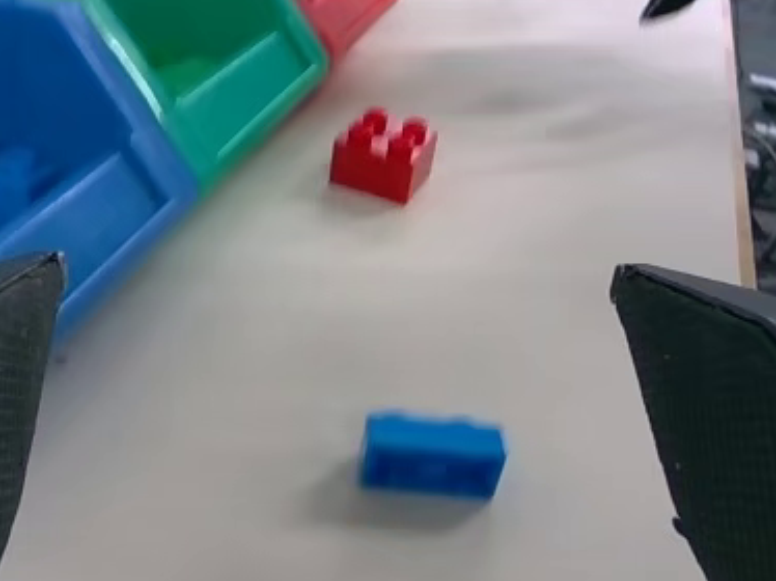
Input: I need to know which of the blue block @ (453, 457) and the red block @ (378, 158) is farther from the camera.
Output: The red block.
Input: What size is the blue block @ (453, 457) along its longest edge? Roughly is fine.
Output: 3cm.
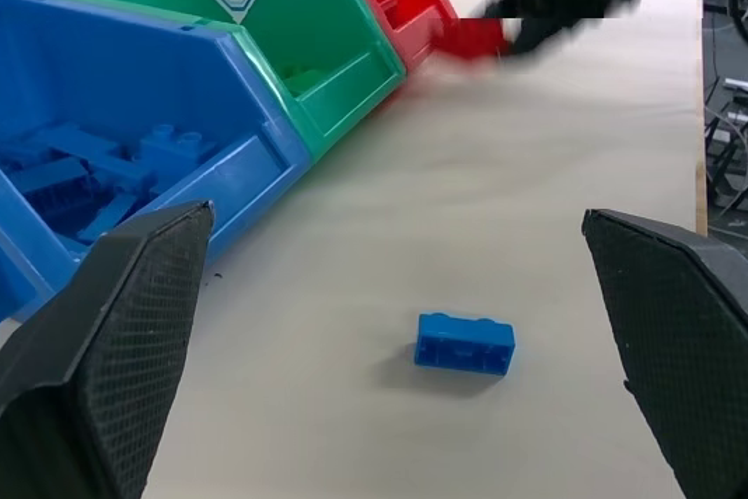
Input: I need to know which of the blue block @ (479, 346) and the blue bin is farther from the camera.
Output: The blue bin.
